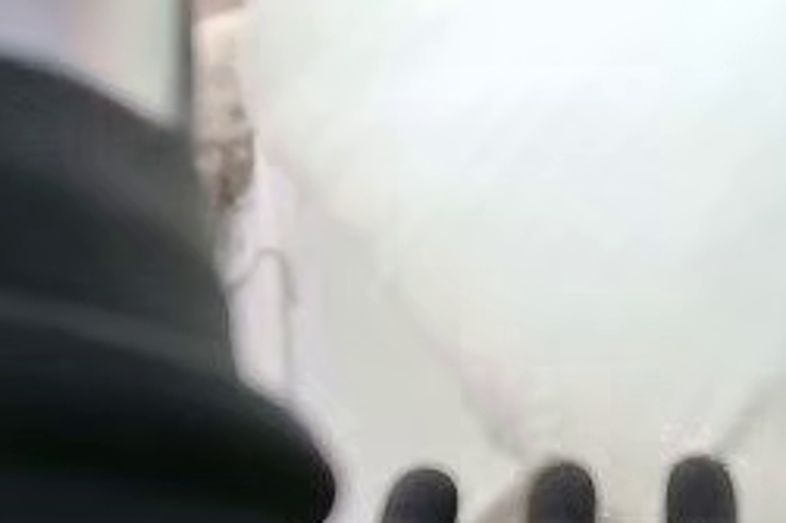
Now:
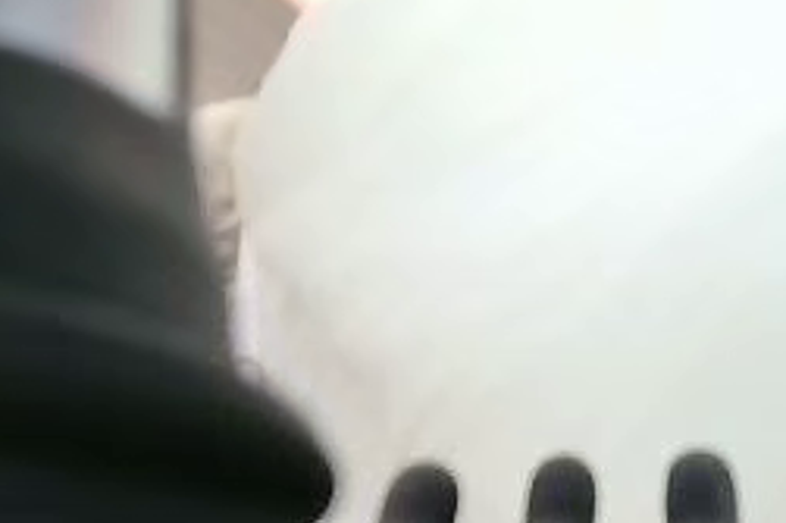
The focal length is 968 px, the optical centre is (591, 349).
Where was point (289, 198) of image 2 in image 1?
[287, 91]
